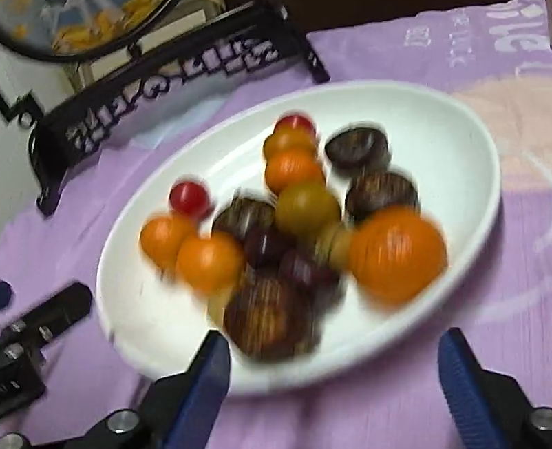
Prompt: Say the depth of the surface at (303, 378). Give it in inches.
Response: 6.0

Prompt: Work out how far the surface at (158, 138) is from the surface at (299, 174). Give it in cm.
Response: 30.8

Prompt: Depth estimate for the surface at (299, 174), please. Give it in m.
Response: 0.248

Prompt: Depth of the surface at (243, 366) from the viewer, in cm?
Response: 19.4

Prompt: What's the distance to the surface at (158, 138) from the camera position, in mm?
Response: 500

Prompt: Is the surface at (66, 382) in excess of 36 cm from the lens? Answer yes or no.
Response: No.

